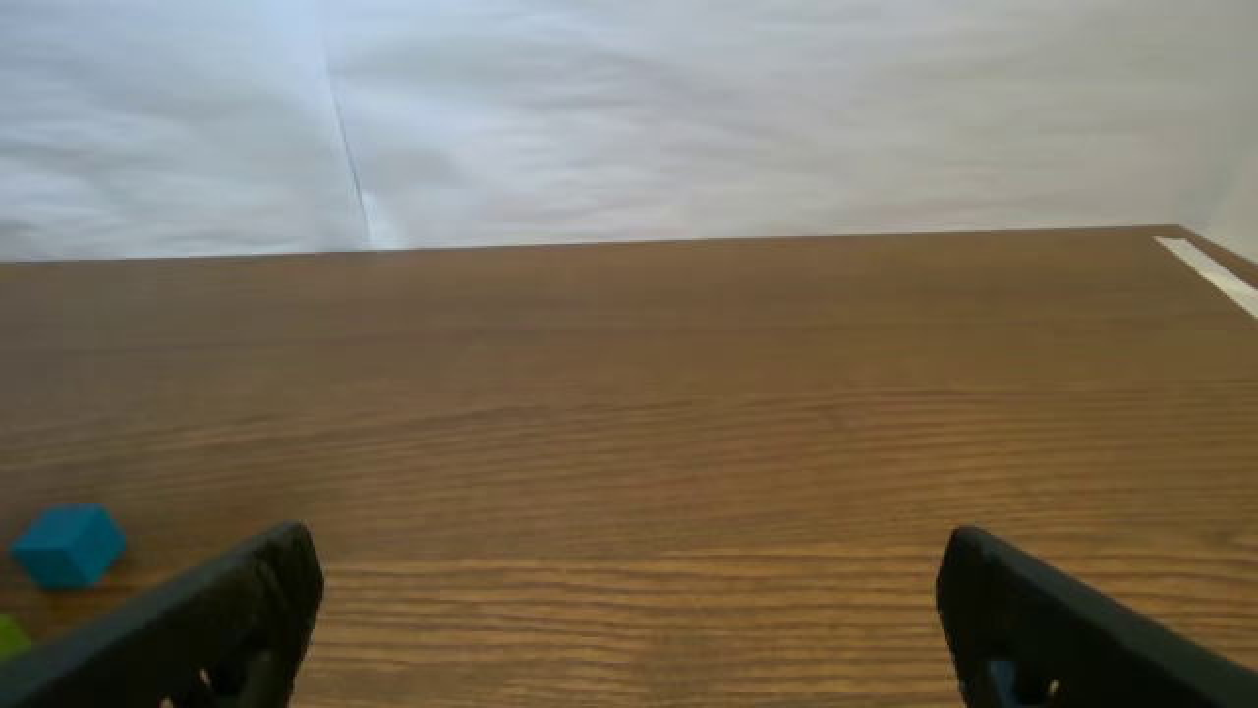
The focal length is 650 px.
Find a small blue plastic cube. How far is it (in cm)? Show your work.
Location: (67, 549)
Edge pixels: (41, 516), (100, 575)
Size in pixels = sqrt((100 - 41)^2 + (575 - 516)^2) = 83 px
True size ≈ 4.0 cm
Distance = focal length * true size / size in pixels = 650 * 4.0 / 83 = 31.3 cm
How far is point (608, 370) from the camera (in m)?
0.46
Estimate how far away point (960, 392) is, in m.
0.42
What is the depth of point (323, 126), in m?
0.58
